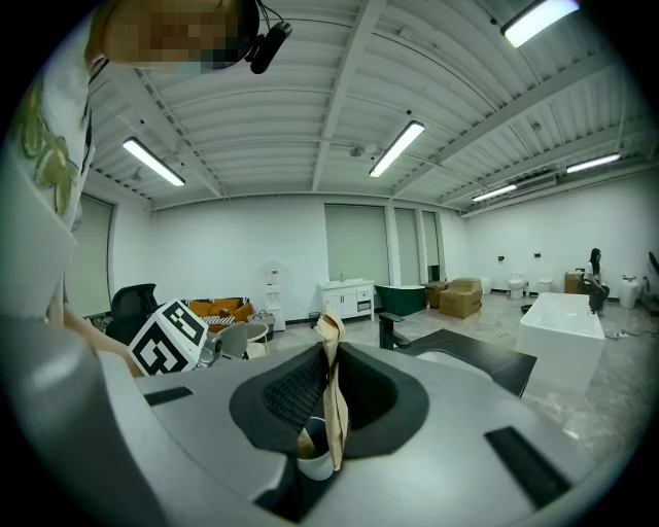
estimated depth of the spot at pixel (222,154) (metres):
1.92
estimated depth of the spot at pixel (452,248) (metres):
4.50
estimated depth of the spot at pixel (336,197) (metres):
3.60
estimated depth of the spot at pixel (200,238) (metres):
2.91
